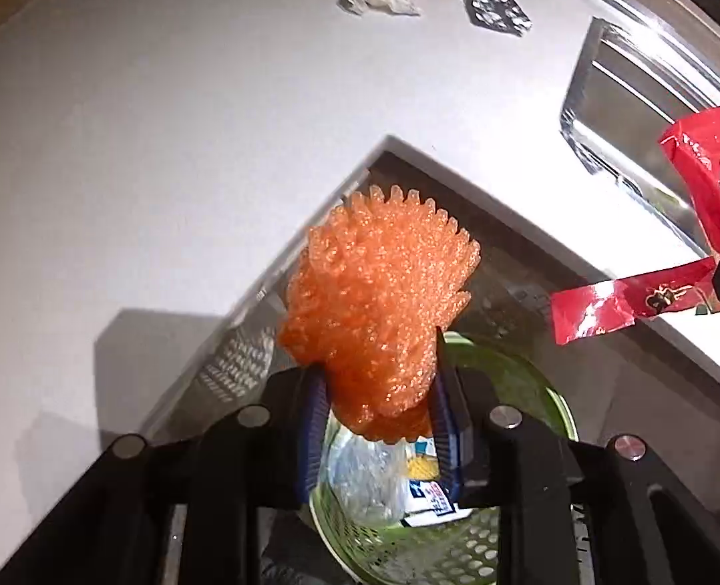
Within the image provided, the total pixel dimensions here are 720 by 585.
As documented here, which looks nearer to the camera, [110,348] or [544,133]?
[110,348]

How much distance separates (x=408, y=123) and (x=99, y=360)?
0.248 meters

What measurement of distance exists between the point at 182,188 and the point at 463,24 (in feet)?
1.056

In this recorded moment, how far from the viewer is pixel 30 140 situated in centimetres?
22.0

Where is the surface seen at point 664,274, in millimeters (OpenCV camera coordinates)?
(138, -4, 150)

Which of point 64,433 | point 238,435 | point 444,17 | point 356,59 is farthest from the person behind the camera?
point 444,17

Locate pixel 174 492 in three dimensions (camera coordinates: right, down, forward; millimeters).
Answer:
(-36, 40, 68)

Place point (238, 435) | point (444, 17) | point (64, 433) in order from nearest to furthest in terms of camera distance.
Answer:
point (238, 435)
point (64, 433)
point (444, 17)

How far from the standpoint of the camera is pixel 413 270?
0.122 meters

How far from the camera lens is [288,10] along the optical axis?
0.312 meters

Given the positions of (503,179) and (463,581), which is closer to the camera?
(503,179)

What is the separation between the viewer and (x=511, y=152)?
10.95 inches

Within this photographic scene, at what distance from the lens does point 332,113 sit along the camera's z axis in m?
0.265

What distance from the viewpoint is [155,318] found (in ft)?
0.640

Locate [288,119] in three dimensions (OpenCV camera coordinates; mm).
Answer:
(-49, -116, 257)

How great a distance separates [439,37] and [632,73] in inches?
15.63

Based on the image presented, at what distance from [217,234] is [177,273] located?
3.1 cm

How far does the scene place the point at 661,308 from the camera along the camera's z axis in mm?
145

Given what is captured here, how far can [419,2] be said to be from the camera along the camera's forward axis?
0.351 metres

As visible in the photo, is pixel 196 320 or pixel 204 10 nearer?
pixel 196 320

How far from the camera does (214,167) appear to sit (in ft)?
0.767

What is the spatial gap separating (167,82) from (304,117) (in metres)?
0.115

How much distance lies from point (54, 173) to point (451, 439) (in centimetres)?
28.3
